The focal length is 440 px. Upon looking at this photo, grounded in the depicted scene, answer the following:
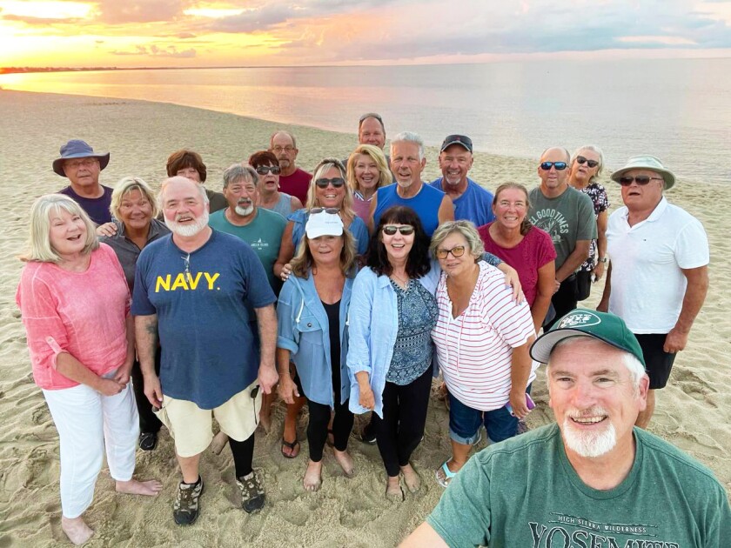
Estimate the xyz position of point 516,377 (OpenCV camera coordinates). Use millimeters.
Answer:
(1119, 764, 3232)

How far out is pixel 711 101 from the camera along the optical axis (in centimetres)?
4747

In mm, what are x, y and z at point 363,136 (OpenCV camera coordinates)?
(-29, -1837, 5809)

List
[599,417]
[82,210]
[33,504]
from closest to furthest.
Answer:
[599,417] < [82,210] < [33,504]

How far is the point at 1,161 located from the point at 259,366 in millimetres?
19058

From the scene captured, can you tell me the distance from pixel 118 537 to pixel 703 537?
365 centimetres

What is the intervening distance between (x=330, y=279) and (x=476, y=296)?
1.09 meters

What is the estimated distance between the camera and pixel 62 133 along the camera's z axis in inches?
901

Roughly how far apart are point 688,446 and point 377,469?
2.93 m

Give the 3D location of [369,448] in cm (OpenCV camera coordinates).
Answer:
(4, 167, 416)

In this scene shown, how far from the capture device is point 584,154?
16.3 ft

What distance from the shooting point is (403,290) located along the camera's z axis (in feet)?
10.4

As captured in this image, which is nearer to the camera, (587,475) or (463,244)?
(587,475)

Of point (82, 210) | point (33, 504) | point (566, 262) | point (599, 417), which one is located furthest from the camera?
point (566, 262)

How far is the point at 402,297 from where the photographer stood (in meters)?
3.16

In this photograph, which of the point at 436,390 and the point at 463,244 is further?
the point at 436,390

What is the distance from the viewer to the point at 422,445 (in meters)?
4.16

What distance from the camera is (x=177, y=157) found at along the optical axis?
4.44 meters

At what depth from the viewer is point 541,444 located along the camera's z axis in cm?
192

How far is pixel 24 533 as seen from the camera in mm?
3268

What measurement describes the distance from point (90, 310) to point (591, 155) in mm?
5098

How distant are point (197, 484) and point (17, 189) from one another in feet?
43.8
